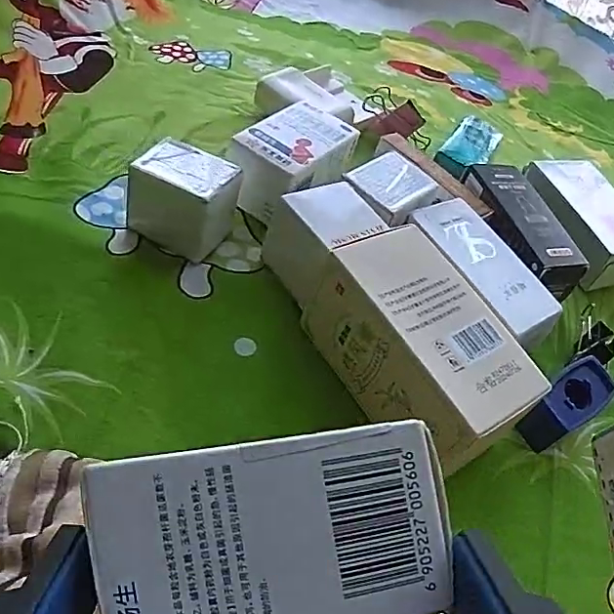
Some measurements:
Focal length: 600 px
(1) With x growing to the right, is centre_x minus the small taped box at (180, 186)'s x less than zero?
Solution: No
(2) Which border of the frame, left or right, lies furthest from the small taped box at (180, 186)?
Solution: Right
